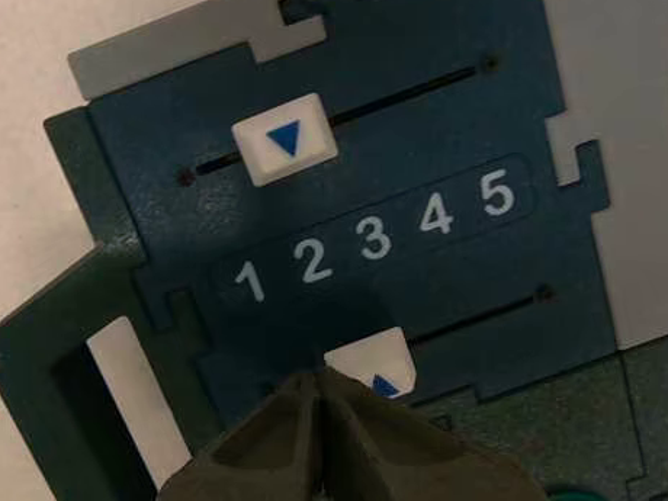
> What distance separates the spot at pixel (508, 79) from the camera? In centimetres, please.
Approximately 14.3 cm
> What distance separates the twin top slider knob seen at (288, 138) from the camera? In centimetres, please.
Approximately 12.3 cm
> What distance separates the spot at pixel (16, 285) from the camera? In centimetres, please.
Approximately 21.9 cm
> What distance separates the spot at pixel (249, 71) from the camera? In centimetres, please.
Approximately 13.4 cm
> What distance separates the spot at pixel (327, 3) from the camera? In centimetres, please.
Approximately 13.4 cm
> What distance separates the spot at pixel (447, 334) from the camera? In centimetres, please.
Approximately 15.4 cm
